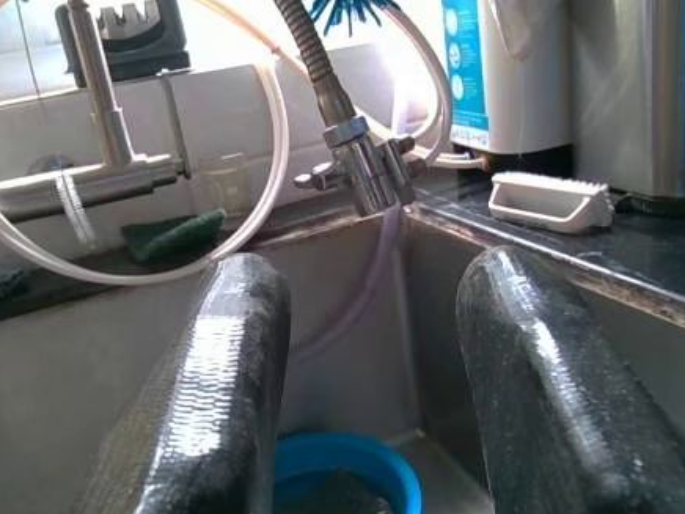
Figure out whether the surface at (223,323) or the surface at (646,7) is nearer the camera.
The surface at (223,323)
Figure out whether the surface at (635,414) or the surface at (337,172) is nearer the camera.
The surface at (635,414)
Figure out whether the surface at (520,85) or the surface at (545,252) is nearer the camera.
The surface at (545,252)
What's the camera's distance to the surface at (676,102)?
About 14.1 inches
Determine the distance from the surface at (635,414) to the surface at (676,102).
About 13.9 inches
